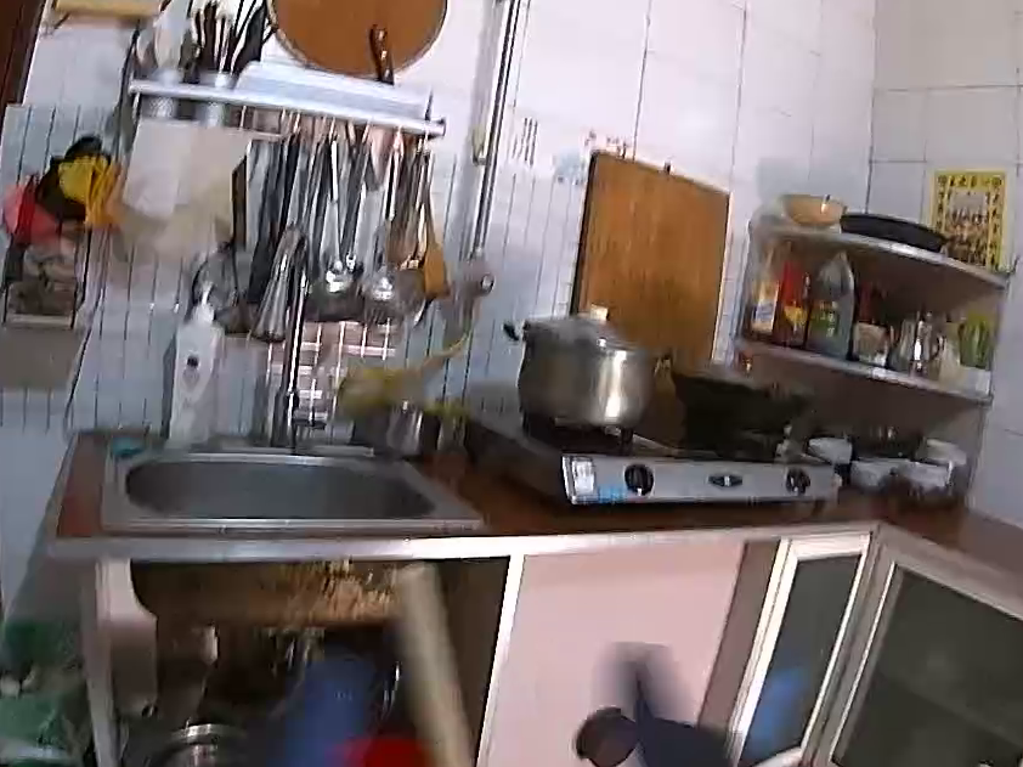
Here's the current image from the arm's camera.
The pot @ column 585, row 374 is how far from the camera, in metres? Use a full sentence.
The distance from the camera to the pot @ column 585, row 374 is 1.254 metres.
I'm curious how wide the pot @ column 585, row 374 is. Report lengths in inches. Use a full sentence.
The pot @ column 585, row 374 is roughly 10.4 inches across.
